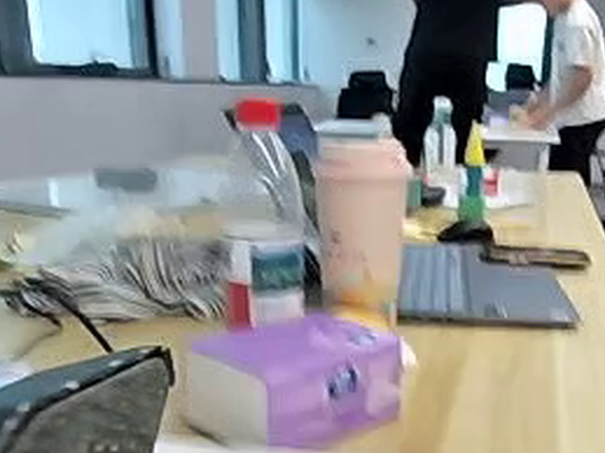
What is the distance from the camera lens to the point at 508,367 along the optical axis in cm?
64.1

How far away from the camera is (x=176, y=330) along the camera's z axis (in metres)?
0.700

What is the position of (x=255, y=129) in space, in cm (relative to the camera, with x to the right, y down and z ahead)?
(-3.4, -7.3, 57.6)

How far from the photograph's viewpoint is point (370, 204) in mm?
650

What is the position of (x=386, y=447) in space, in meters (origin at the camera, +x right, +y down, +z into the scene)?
(0.059, 0.156, 0.486)

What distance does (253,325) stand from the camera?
0.579 meters

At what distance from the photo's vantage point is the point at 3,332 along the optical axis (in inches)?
26.96

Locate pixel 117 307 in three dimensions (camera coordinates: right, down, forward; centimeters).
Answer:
(-18.8, 8.5, 75.3)

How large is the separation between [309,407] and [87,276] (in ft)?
1.385

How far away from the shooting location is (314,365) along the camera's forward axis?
468 millimetres

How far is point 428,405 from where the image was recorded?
55.7 centimetres

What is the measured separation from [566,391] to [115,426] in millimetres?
572

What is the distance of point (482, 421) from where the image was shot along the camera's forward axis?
530 mm

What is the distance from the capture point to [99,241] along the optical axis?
937mm

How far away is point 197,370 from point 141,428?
406 millimetres
